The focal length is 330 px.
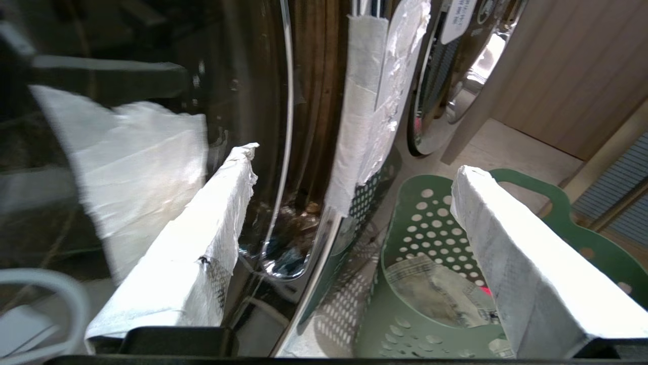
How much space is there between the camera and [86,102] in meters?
0.166

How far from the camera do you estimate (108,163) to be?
0.610 ft

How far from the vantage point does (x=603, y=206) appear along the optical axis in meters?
0.797

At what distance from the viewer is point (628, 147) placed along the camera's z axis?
0.717 m

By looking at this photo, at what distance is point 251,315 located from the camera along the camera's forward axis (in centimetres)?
37.4

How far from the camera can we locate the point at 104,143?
183 millimetres
